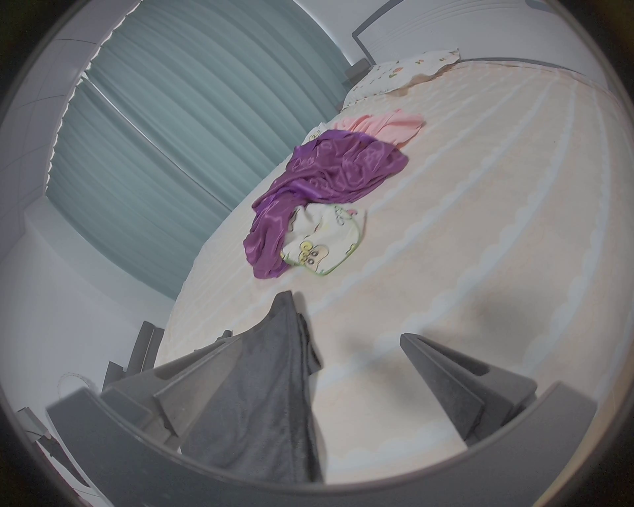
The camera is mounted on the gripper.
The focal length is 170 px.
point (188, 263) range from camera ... 1.72 m
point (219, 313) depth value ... 0.36 m
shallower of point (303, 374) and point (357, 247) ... point (303, 374)
